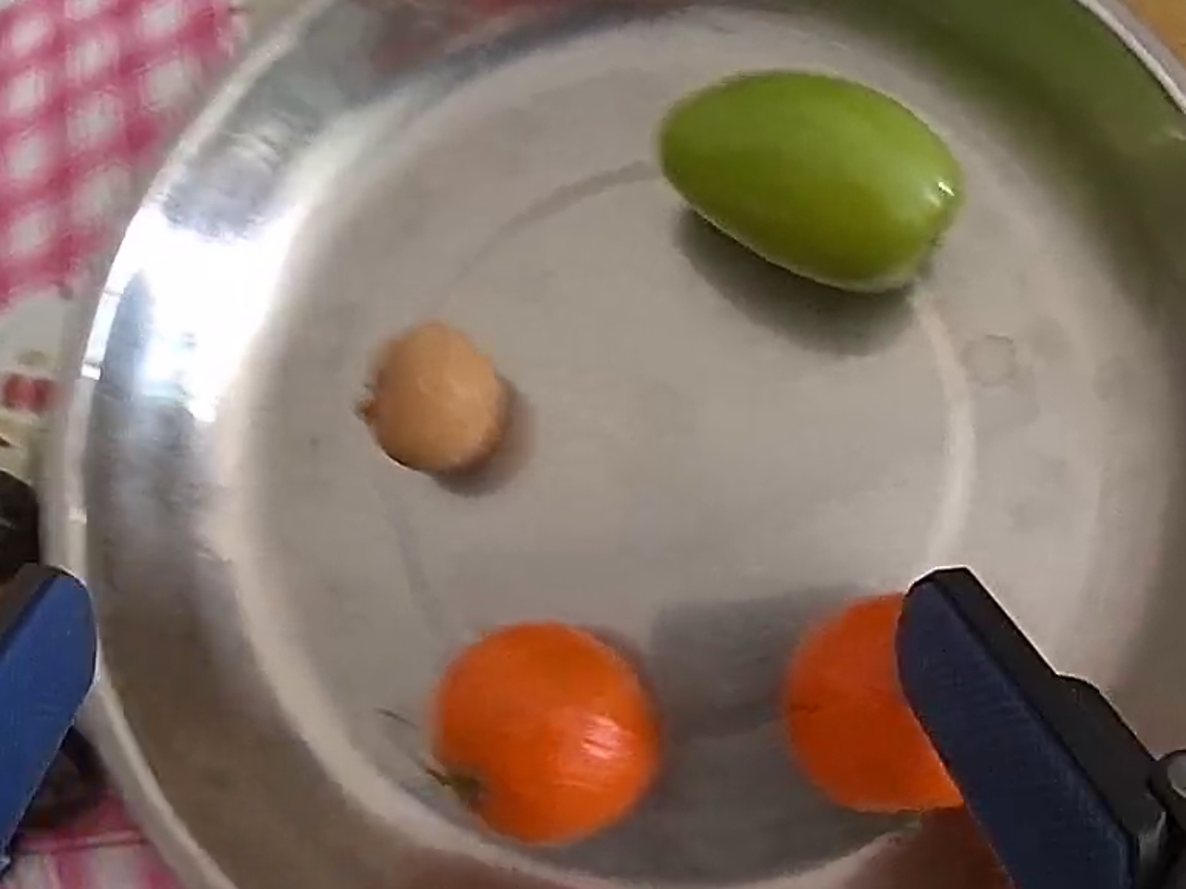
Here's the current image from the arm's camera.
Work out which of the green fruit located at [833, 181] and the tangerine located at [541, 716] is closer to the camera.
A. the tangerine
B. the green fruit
A
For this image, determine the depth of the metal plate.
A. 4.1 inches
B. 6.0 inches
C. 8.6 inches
B
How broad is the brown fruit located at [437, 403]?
1.1 inches.
